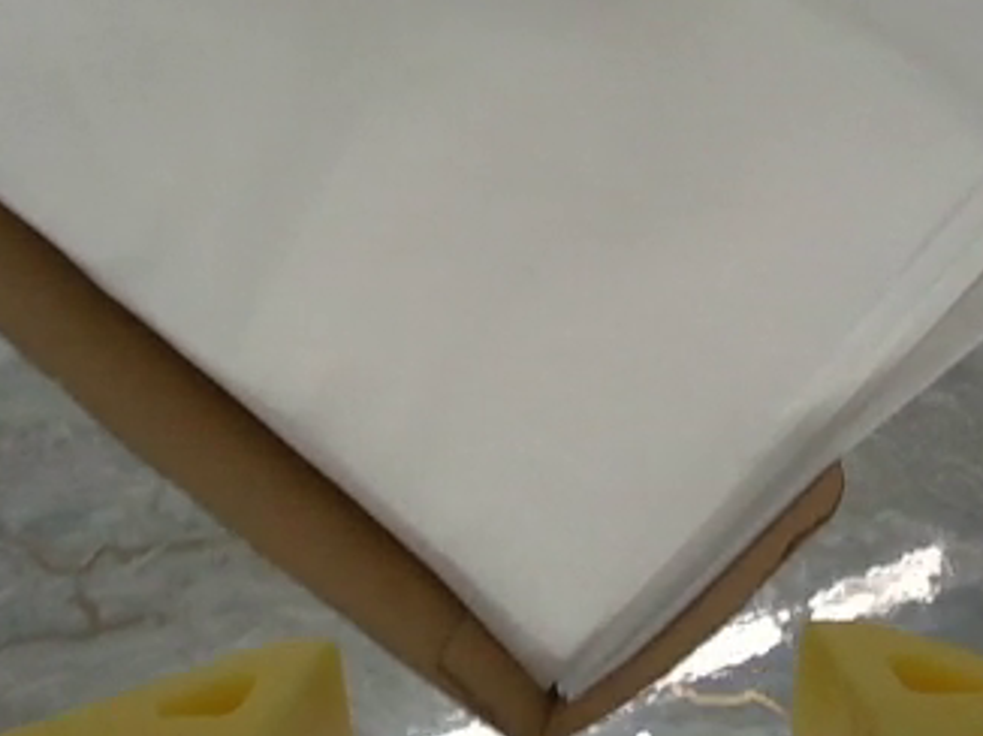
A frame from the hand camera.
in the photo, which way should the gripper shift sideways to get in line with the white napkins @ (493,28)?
left

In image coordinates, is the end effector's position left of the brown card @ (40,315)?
No

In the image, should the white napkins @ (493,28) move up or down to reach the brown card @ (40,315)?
down

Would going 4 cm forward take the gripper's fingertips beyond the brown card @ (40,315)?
No

